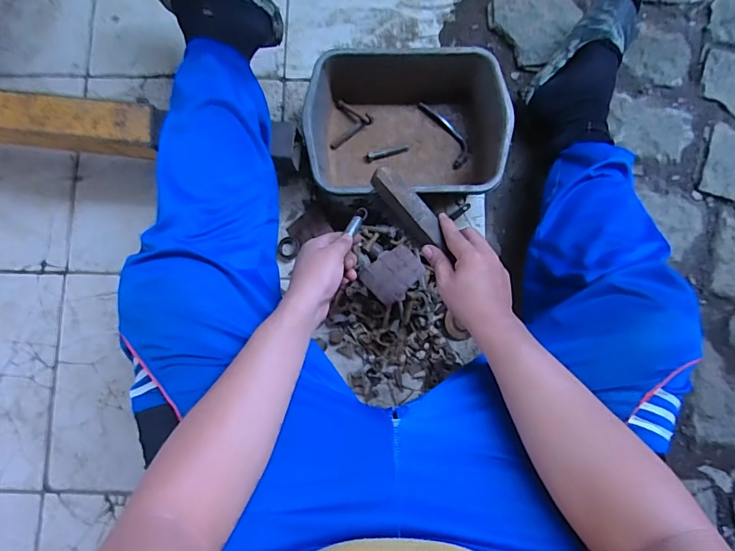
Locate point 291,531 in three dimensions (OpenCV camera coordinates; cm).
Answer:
(-7.5, 25.1, 42.0)

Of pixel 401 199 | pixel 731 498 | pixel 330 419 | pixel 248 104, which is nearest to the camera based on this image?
pixel 330 419

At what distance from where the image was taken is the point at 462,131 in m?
0.827

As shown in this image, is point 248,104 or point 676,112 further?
point 676,112

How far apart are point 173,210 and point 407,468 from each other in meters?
0.411

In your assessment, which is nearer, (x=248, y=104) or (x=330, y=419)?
(x=330, y=419)

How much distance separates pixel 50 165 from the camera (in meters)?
0.835

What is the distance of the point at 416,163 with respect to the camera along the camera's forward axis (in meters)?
0.826

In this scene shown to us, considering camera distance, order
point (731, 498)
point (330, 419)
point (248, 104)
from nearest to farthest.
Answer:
point (330, 419), point (248, 104), point (731, 498)

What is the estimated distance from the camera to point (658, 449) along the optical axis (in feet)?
1.535

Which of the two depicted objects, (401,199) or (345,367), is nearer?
(401,199)

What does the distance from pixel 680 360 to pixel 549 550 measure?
0.252 m

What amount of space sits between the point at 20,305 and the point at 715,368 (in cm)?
129.2

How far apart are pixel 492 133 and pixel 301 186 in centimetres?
36.2

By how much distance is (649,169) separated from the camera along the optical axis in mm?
806

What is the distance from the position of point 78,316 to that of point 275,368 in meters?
0.576

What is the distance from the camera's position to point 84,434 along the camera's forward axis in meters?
0.794

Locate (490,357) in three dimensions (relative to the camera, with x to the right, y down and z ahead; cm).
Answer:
(14.0, 9.4, 48.5)

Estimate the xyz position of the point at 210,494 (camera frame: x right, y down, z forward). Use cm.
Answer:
(-13.8, 19.3, 37.6)

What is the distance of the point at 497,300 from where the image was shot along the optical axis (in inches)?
20.01

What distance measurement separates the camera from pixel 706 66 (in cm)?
79.9

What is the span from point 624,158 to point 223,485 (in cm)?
70.0

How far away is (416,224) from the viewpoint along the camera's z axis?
556mm
